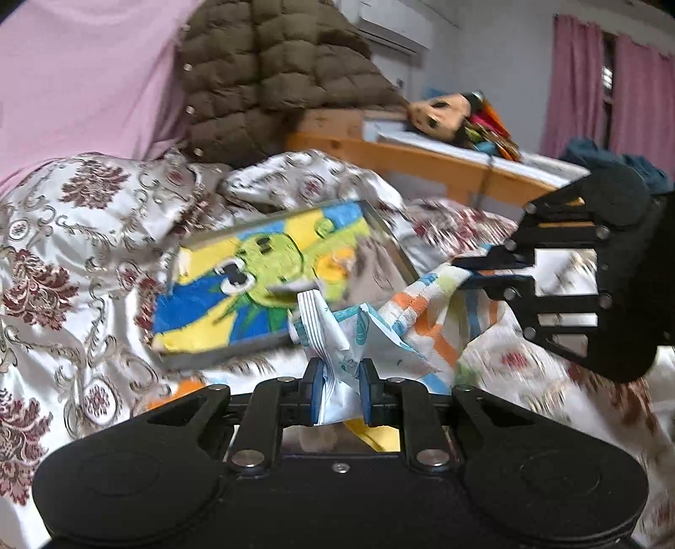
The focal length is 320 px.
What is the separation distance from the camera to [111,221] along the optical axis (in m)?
0.48

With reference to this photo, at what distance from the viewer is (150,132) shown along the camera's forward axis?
2.723 ft

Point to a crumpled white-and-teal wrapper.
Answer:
[344,338]

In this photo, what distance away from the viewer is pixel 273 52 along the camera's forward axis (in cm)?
62.5

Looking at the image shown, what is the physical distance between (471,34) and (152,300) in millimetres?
3279

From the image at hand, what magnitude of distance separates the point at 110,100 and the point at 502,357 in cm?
122.2

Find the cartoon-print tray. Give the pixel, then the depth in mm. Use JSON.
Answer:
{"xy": [253, 287], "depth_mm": 470}

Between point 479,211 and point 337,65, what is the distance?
2.099 ft

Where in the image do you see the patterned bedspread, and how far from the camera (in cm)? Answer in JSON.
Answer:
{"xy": [85, 235], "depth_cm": 43.3}

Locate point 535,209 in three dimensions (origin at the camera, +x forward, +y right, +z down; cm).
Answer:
(15.1, 11.1, -4.6)

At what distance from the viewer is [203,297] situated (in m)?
0.46

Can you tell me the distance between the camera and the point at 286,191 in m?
0.68

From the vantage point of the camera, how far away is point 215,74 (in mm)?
678

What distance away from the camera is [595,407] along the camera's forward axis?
275 mm

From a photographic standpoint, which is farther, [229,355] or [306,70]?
[306,70]

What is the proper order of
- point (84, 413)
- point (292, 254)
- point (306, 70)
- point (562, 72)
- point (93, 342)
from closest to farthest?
point (84, 413) < point (93, 342) < point (292, 254) < point (306, 70) < point (562, 72)

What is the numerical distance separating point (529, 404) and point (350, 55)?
1005 millimetres

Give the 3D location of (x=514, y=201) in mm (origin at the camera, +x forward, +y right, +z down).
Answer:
(485, 307, -159)

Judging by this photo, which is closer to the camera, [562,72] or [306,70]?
[306,70]

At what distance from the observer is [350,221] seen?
0.55 m
